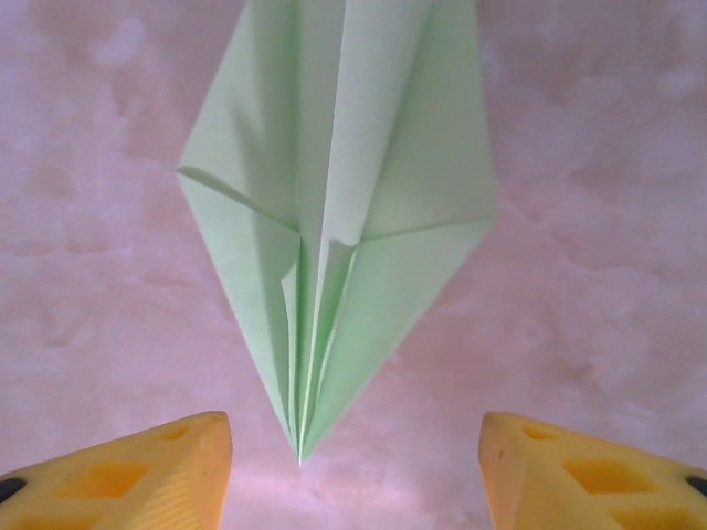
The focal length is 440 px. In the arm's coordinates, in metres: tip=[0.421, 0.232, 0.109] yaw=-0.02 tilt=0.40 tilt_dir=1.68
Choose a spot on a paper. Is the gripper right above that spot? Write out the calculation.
Paper: pixel (337, 168)
Going straight down, the gripper lands at: (366, 341)
Gap right in the image ≈ -0.010 m
Gap up in the image ≈ 0.070 m
Image right, in the arm's axes = (cos(yaw), sin(yaw)) = (cos(-0.02), sin(-0.02)) = (1.000, -0.020)
Image up, in the arm's axes = (-sin(yaw), cos(yaw)) = (0.020, 1.000)
Move = gap right × image right + gap up × image up = -0.010 × (1.000, -0.020) + 0.070 × (0.020, 1.000) = (-0.009, 0.070) m
Target = tip + move = (0.421, 0.232) + (-0.009, 0.070) = (0.412, 0.302) m
Length of the move = √((-0.009)² + 0.070²) = 0.071 m
Lined up (within 0.02 m)? 0.071 ≥ 0.02, so no
